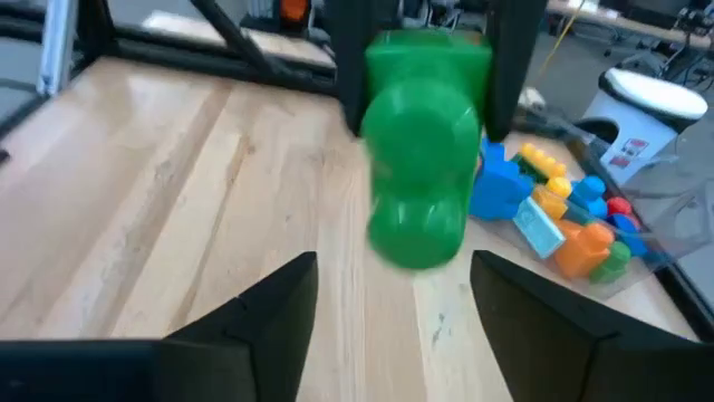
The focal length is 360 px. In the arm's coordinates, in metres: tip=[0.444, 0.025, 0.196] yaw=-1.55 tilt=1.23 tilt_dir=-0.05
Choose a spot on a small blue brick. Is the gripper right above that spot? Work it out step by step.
Small blue brick: pixel (620, 218)
Where the gripper would land: (393, 263)
Error right in the image ~ 0.308 m
Error up in the image ~ 0.218 m
Image right, in the arm's axes = (cos(yaw), sin(yaw)) = (cos(-1.55), sin(-1.55)) = (0.021, -1.000)
Image up, in the arm's axes = (-sin(yaw), cos(yaw)) = (1.000, 0.021)
Move = error right * image right + error up * image up = 0.308 * (0.021, -1.000) + 0.218 * (1.000, 0.021) = (0.224, -0.303) m
Target = tip + move = (0.444, 0.025) + (0.224, -0.303) = (0.668, -0.278) m
Distance to move = sqrt(0.224**2 + (-0.303)**2) = 0.377 m
Lined up (within 0.02 m)? 0.377 >= 0.02, so no
